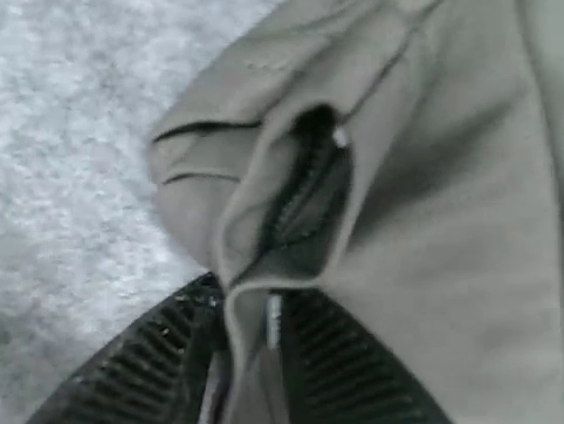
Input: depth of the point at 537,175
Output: About 11.3 cm.
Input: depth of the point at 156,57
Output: About 9.6 cm.
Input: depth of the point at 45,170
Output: About 10.2 cm.
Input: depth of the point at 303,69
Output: About 9.7 cm.
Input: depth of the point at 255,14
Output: About 9.5 cm.
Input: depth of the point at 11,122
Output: About 9.8 cm.
